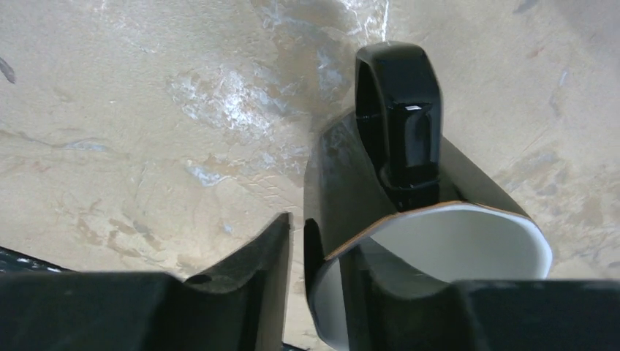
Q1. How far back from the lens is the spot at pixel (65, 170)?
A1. Its depth is about 0.20 m.

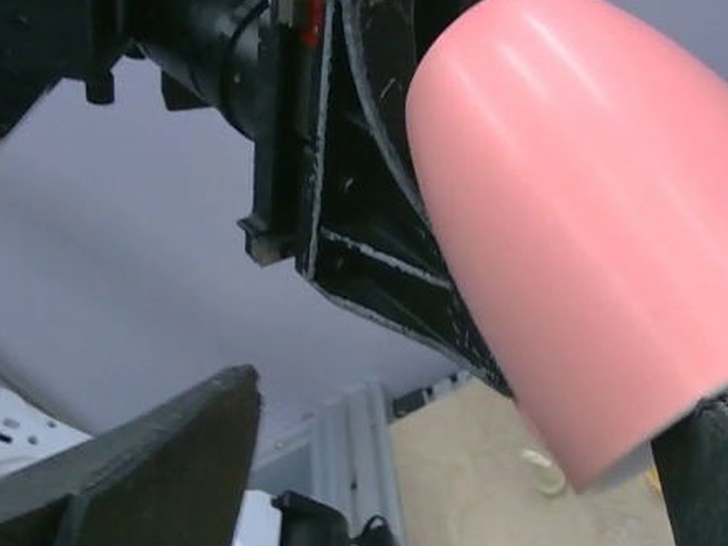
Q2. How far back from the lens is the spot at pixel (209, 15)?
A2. Its depth is about 0.25 m.

